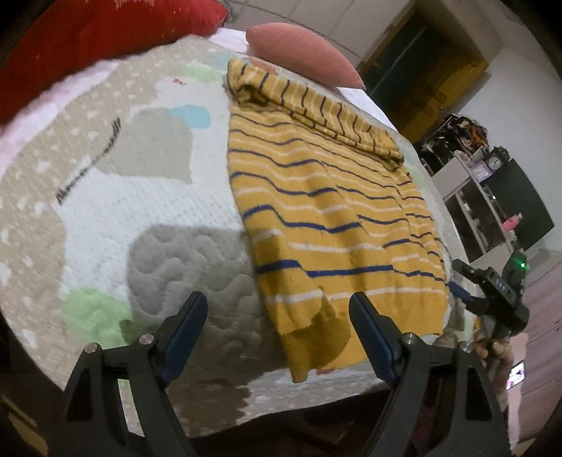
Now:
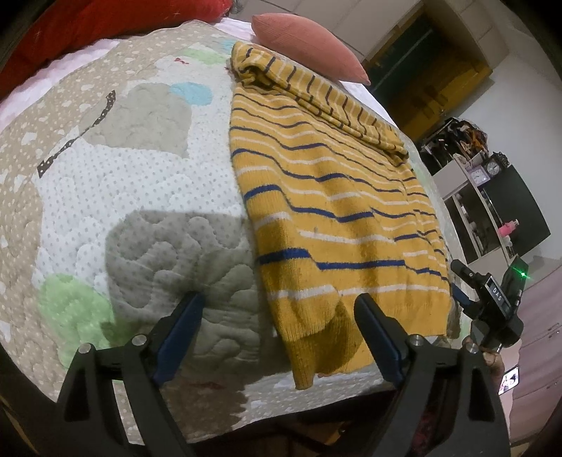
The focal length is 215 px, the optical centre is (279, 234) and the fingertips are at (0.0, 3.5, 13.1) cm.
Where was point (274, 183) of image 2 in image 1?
[268, 203]
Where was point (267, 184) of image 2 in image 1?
[262, 204]
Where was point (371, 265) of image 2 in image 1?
[359, 271]
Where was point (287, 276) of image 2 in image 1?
[280, 283]
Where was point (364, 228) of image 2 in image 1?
[352, 238]
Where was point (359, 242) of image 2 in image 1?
[348, 251]
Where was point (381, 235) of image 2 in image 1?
[369, 243]
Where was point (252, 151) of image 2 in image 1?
[248, 173]
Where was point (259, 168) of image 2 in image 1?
[254, 190]
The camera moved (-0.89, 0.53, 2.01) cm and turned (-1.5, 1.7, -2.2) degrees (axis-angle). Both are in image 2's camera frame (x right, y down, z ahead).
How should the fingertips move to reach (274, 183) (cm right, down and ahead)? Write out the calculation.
Same point in image 1: (268, 203)
Lens distortion: small
Corrected for the turn = (268, 203) rotated by (1.5, -1.7, 2.2) degrees = (263, 197)
Shift in y = 197 - 183 = 14 px
Pixels from centre = 197 - 234 = -37 px
Depth = (focal length * move down - pixels from centre * move ahead) / shift = (215 * 0.53 - (-37) * 2.01) / 14 = (113.95 - (-74.37)) / 14 = 188.32 / 14 = 13.5 cm
Right of the camera = (x - centre x) * depth / focal length = (274 - 279) * 13.5 / 215 = -0.3 cm
Down from the camera = (y - centre y) * depth / focal length = (183 - 234) * 13.5 / 215 = -3.2 cm
Offset = (right, down, depth) - fingertips = (-0.3, -3.2, 13.5) - (0.0, 3.5, 13.1) = (-0.3, -6.7, 0.4) cm
Between the fingers? no
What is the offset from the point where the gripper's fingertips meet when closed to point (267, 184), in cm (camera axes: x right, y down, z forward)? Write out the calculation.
Same point in image 1: (262, 204)
Lens distortion: too large to triangulate
Depth by eye: about 13.3 cm
Right of the camera = (x - centre x) * depth / focal length = (267 - 279) * 13.3 / 215 = -0.7 cm
Down from the camera = (y - centre y) * depth / focal length = (184 - 234) * 13.3 / 215 = -3.1 cm
Offset = (right, down, depth) - fingertips = (-0.7, -3.1, 13.3) - (0.0, 3.5, 13.1) = (-0.7, -6.6, 0.2) cm
Between the fingers? no
